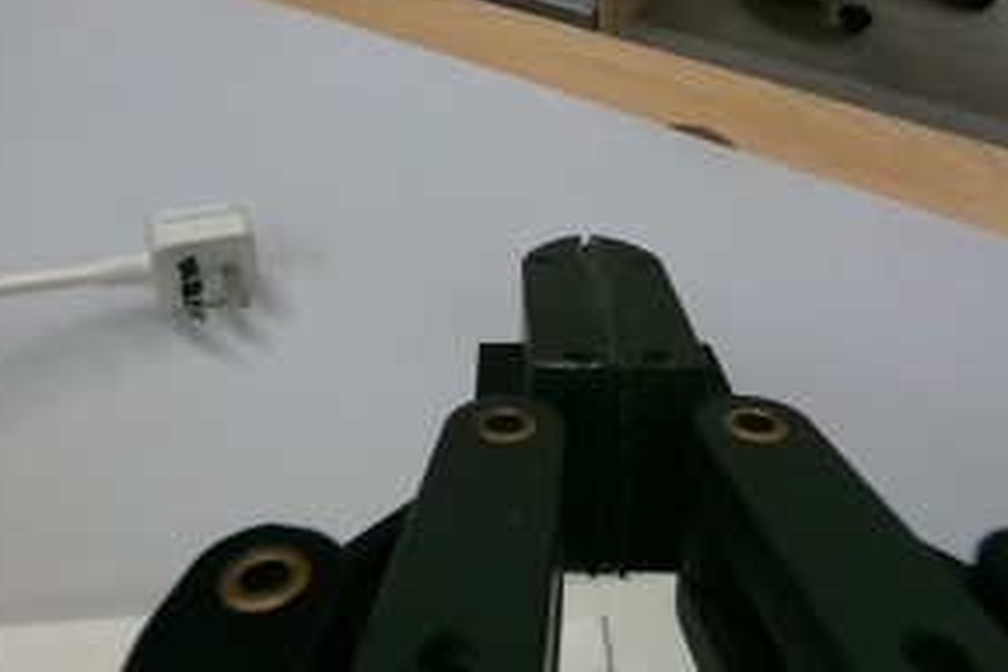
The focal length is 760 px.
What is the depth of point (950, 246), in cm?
30.6
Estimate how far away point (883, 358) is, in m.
0.267
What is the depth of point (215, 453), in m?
0.241
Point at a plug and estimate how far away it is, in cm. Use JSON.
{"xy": [204, 253], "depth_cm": 26.6}
